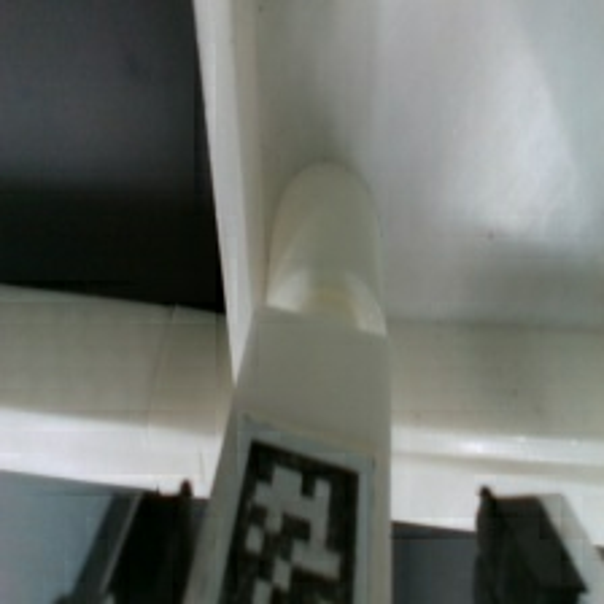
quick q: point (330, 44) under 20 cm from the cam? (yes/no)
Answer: Yes.
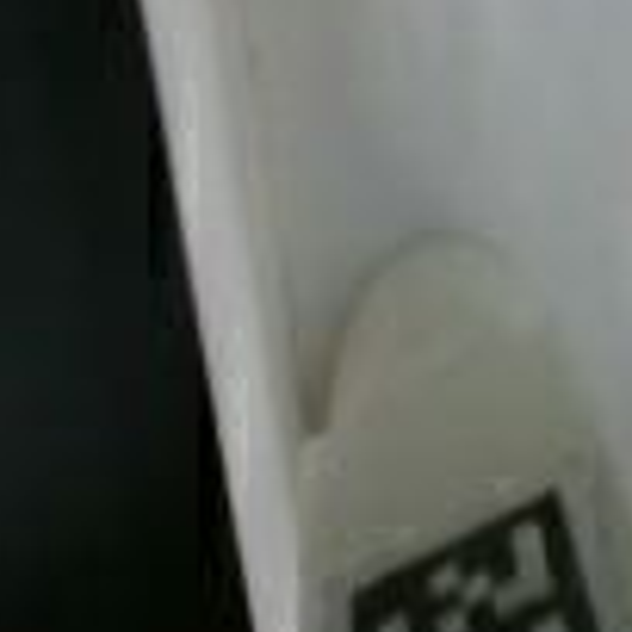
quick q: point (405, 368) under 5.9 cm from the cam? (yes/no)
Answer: No.
